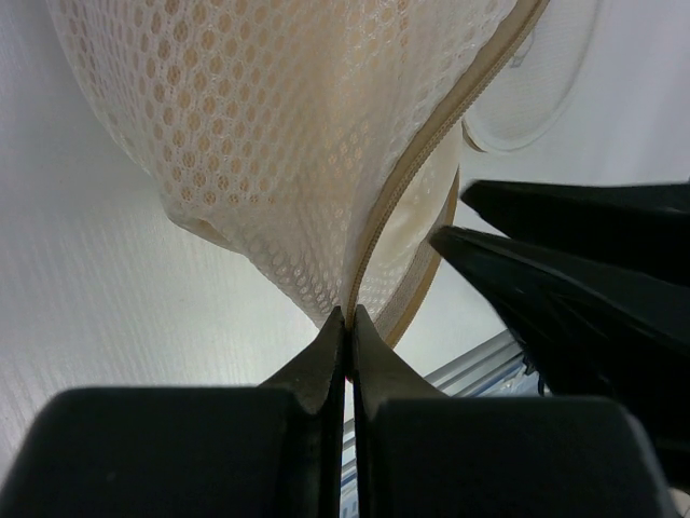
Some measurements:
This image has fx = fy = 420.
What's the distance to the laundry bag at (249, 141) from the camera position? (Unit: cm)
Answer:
11.9 centimetres
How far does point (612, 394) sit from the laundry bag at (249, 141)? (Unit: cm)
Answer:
12.8 centimetres
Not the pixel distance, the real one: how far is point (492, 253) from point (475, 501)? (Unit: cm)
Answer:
10.3 centimetres
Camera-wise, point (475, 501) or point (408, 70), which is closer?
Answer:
Point (475, 501)
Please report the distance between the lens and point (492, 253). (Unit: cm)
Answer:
12.4 centimetres
